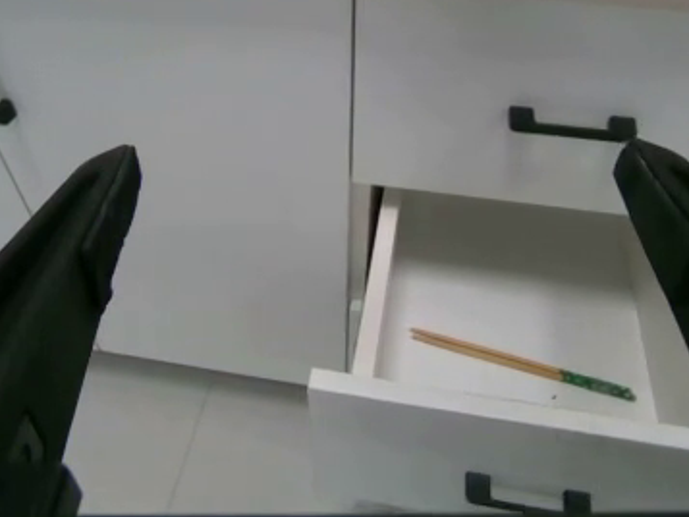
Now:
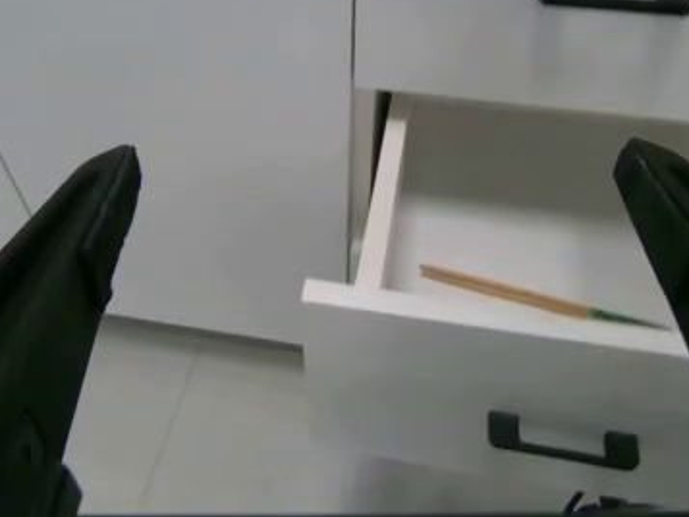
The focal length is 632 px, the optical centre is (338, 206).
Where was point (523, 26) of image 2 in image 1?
[496, 144]
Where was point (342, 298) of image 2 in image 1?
[342, 385]
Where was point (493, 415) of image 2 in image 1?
[469, 475]
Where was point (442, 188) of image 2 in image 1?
[433, 253]
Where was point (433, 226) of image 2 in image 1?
[423, 290]
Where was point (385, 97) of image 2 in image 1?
[378, 190]
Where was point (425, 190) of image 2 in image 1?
[417, 255]
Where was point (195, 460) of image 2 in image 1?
[209, 490]
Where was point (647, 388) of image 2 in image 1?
[595, 460]
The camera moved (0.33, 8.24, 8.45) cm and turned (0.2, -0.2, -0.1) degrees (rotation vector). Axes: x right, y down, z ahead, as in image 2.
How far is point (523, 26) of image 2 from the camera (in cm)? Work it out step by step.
In image 1: (496, 144)
Lens distortion: small
With the camera's turn undone = (496, 144) rotated by (-0.2, 0.2, 0.1) degrees = (498, 146)
Parallax in y = 146 - 26 = 120 px
Pixels from centre = 146 - 206 = -60 px
Depth = (focal length × move down - pixels from centre × move ahead) / parallax = (632 × 8.24 - (-60) × 8.45) / 120 = (5207.68 - (-507)) / 120 = 5714.68 / 120 = 47.6 cm
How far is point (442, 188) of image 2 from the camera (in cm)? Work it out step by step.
In image 1: (433, 253)
Lens distortion: small
With the camera's turn undone = (433, 253) rotated by (-0.2, 0.2, 0.1) degrees = (435, 255)
Parallax in y = 255 - 188 = 67 px
Pixels from centre = 255 - 206 = 49 px
Depth = (focal length × move down - pixels from centre × move ahead) / parallax = (632 × 8.24 - 49 × 8.45) / 67 = (5207.68 - 414.05) / 67 = 4793.63 / 67 = 71.5 cm
